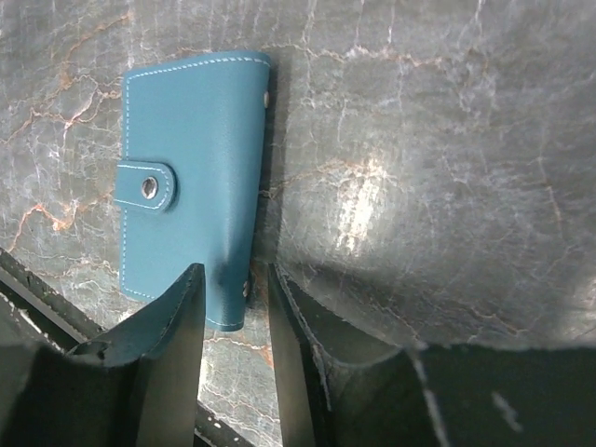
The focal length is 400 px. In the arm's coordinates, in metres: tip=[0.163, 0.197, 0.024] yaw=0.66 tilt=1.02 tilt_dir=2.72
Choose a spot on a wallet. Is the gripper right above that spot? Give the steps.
Wallet: at (194, 100)
Going straight down, the gripper lands at: (244, 269)
Gap right in the image ≈ -0.019 m
Gap up in the image ≈ 0.067 m
Image right, in the arm's axes = (cos(yaw), sin(yaw)) = (cos(0.66), sin(0.66)) = (0.790, 0.613)
Image up, in the arm's axes = (-sin(yaw), cos(yaw)) = (-0.613, 0.790)
Move = gap right × image right + gap up × image up = -0.019 × (0.790, 0.613) + 0.067 × (-0.613, 0.790) = (-0.056, 0.041) m
Target = tip + move = (0.163, 0.197) + (-0.056, 0.041) = (0.107, 0.238) m
Length of the move = √((-0.056)² + 0.041²) = 0.069 m
Lined up (within 0.02 m)? 0.069 ≥ 0.02, so no
